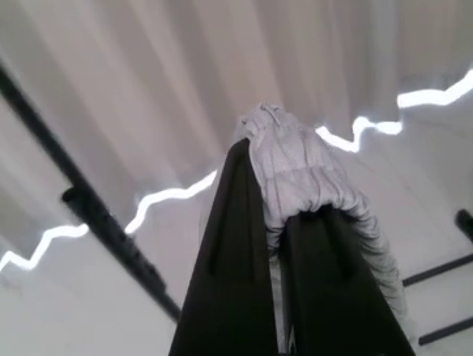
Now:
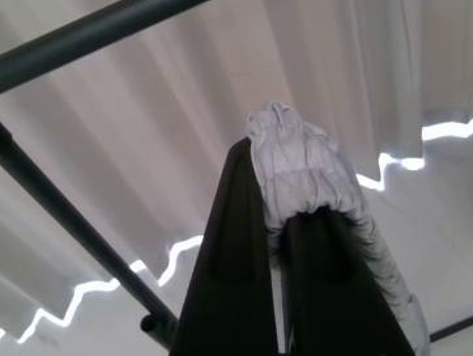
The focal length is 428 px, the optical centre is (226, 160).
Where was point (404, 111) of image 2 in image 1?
[380, 76]
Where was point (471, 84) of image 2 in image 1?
[450, 48]
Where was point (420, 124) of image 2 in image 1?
[396, 89]
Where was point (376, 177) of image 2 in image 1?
[350, 138]
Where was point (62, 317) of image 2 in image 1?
[28, 260]
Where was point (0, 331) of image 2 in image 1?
out of view
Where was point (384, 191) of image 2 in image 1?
[359, 153]
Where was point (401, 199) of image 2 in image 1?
[375, 160]
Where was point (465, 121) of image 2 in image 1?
[444, 88]
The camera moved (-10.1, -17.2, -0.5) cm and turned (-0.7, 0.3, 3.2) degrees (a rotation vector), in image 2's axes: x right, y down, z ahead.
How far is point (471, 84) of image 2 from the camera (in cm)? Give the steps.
Match in image 1: (450, 48)
Lens distortion: small
Without the rotation = (450, 48) rotated by (0.7, -0.3, -3.2) degrees = (441, 30)
Shift in y = 30 - 84 = -54 px
Pixels from centre = 30 - 160 = -130 px
Depth = (focal length * move down - pixels from centre * move ahead) / shift = (428 * (-17.2) - (-130) * (-0.5)) / (-54) = (-7361.6 - 65) / (-54) = -7426.6 / (-54) = 137.5 cm
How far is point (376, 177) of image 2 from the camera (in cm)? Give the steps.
Match in image 1: (350, 138)
Lens distortion: small
Without the rotation = (350, 138) rotated by (0.7, -0.3, -3.2) degrees = (346, 126)
Shift in y = 126 - 177 = -51 px
Pixels from centre = 126 - 160 = -34 px
Depth = (focal length * move down - pixels from centre * move ahead) / shift = (428 * (-17.2) - (-34) * (-0.5)) / (-51) = (-7361.6 - 17) / (-51) = -7378.6 / (-51) = 144.7 cm
